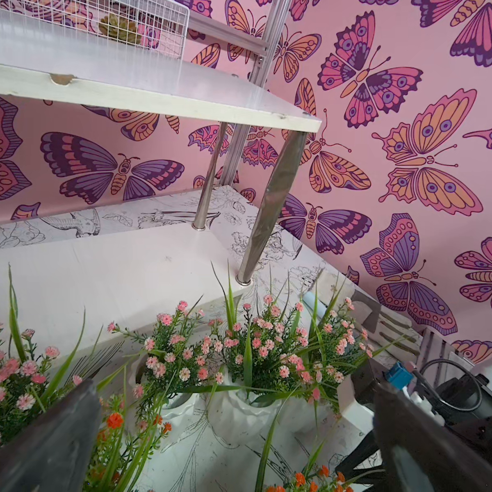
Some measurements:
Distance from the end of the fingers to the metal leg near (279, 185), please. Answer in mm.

348 mm

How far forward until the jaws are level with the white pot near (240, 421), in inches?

5.7 in

